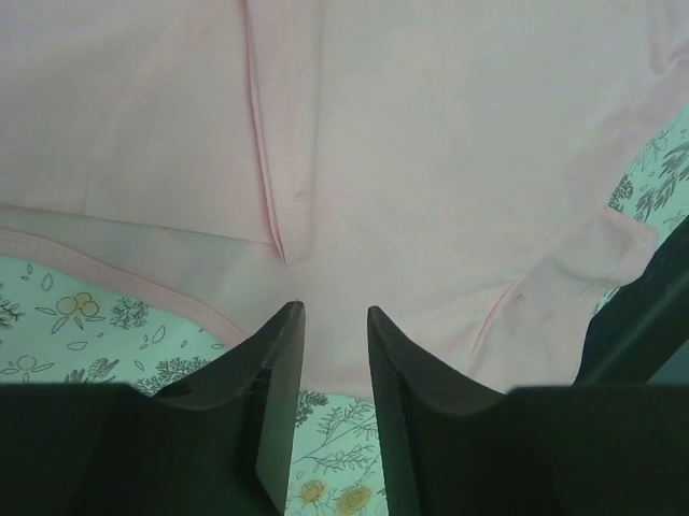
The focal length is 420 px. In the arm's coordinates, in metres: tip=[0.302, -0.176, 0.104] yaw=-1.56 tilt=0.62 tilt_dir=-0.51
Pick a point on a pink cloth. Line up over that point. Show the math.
Pink cloth: pixel (426, 155)
Where the gripper would land: (282, 244)
Gap right in the picture ≈ 0.083 m
Gap up in the picture ≈ 0.043 m
Picture right, in the arm's axes = (cos(yaw), sin(yaw)) = (cos(-1.56), sin(-1.56)) = (0.011, -1.000)
Picture up, in the arm's axes = (-sin(yaw), cos(yaw)) = (1.000, 0.011)
Move = gap right * picture right + gap up * picture up = 0.083 * (0.011, -1.000) + 0.043 * (1.000, 0.011) = (0.044, -0.083) m
New position = tip + move = (0.302, -0.176) + (0.044, -0.083) = (0.346, -0.259) m
Distance to move = sqrt(0.044^2 + (-0.083)^2) = 0.094 m
Lined up to begin with (within 0.02 m)? 0.094 >= 0.02, so no
